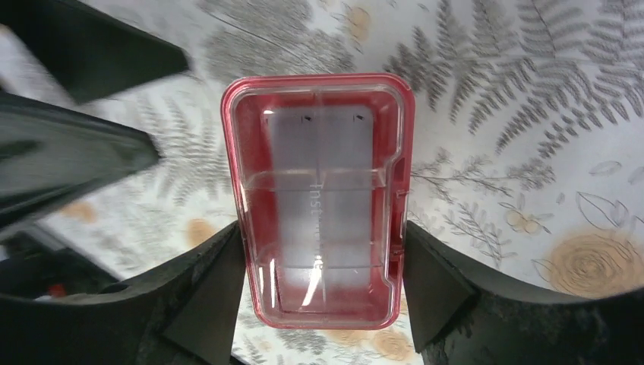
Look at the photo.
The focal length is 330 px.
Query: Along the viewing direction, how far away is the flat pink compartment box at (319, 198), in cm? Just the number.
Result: 12.1
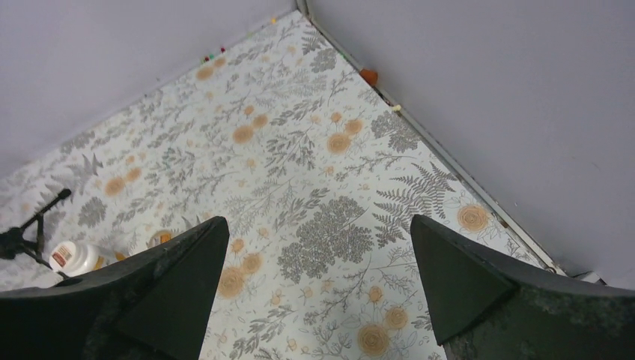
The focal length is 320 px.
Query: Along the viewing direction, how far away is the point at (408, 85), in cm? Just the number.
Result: 54.2
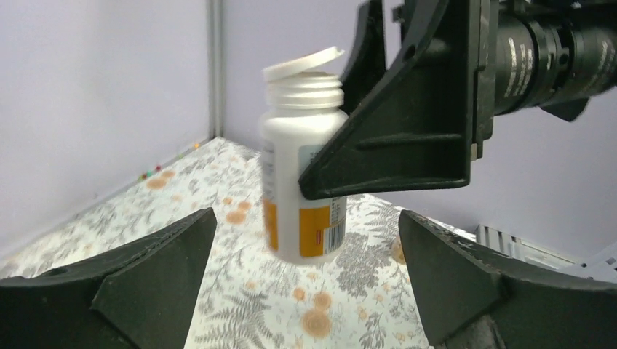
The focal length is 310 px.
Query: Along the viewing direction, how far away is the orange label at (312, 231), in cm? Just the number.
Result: 16.2
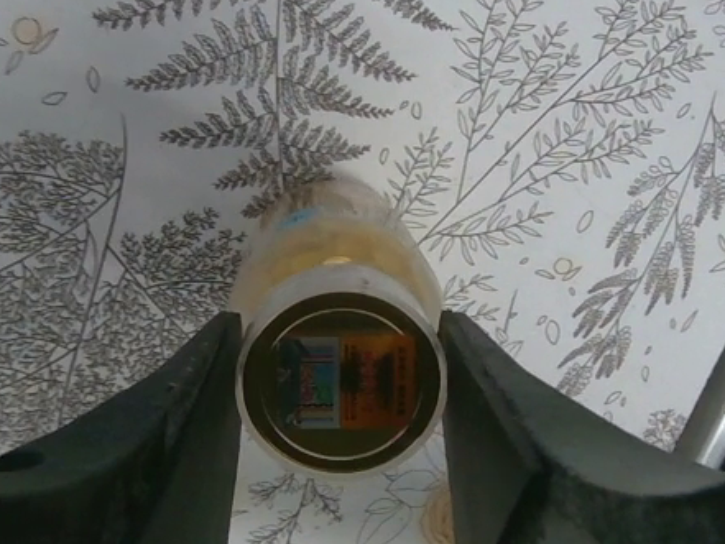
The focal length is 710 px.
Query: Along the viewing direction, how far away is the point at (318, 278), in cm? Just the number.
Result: 13.0
